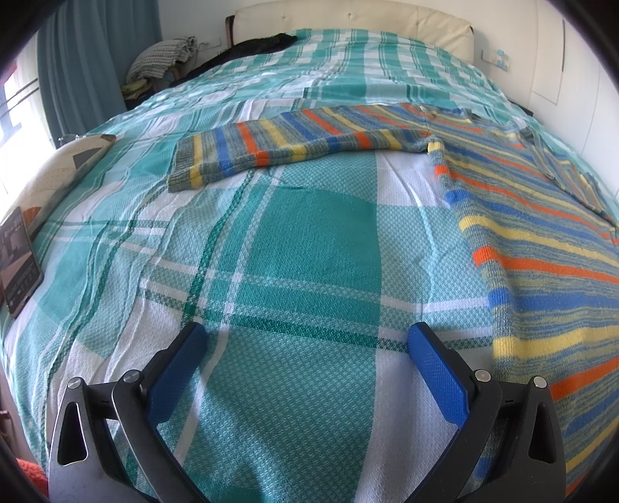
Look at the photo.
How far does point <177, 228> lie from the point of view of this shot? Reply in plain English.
0.134 metres.
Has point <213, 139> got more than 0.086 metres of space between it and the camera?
yes
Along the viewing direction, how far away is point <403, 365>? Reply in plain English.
Close to 0.087 metres.
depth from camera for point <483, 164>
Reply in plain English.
Somewhere near 0.167 metres.
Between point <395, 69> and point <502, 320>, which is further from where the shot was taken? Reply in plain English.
Point <395, 69> lies farther out.
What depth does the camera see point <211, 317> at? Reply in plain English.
Somewhere near 0.102 metres.
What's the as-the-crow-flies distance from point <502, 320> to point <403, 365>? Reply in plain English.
Approximately 0.053 metres.
